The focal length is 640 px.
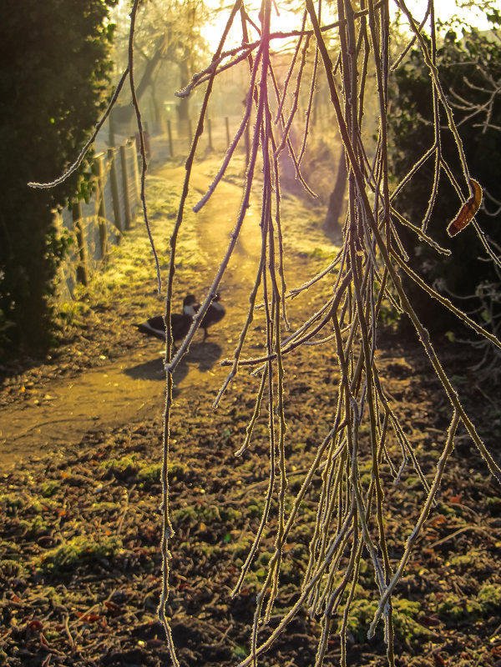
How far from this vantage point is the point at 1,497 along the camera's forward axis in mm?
3867

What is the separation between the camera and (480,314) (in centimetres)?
582

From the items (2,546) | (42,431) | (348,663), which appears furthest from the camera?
(42,431)

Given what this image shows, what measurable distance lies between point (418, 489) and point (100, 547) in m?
2.04

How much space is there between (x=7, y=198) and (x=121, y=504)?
3260mm

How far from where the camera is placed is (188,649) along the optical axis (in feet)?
9.29

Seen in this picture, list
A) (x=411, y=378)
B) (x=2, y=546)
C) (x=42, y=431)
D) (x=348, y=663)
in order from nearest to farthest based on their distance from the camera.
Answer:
(x=348, y=663) < (x=2, y=546) < (x=42, y=431) < (x=411, y=378)

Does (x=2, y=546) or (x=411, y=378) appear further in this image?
(x=411, y=378)

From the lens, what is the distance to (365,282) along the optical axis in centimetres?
82

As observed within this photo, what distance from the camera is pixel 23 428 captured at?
478cm

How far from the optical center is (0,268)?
19.5 ft

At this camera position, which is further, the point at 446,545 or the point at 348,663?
the point at 446,545

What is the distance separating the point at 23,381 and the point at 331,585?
5.08 m

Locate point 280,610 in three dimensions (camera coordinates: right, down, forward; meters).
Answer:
(0.14, 1.32, 3.05)

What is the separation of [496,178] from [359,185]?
17.3 feet

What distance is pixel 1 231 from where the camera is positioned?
5.90 metres

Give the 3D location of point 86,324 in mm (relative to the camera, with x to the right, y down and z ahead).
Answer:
(-1819, -97, 7133)

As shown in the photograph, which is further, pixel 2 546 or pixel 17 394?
pixel 17 394

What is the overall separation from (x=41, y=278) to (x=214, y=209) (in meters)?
8.44

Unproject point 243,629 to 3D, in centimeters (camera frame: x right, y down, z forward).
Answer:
(-3, 137, 297)

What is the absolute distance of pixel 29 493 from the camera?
3.94 metres

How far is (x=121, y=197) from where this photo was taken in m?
12.2

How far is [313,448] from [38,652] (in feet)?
7.79
